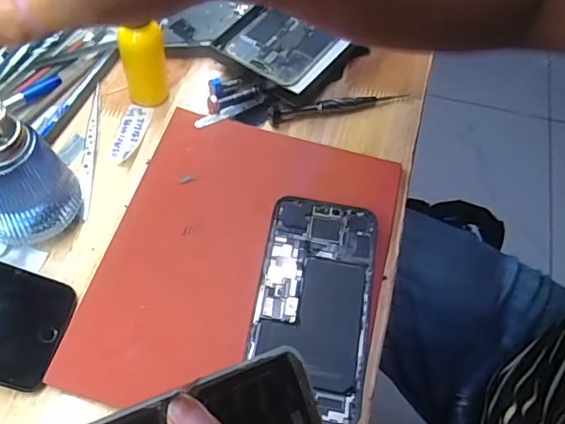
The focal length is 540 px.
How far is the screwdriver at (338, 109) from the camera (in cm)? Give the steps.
Edge pixels: (269, 118), (406, 96)
Real size across the line of sight ≈ 12.3 cm
Size in the image = √((406 − 269)² + (118 − 96)²) = 139 px
Distance = focal length × real size ÷ size in the image = 540 × 12.3 ÷ 139 = 47.8 cm
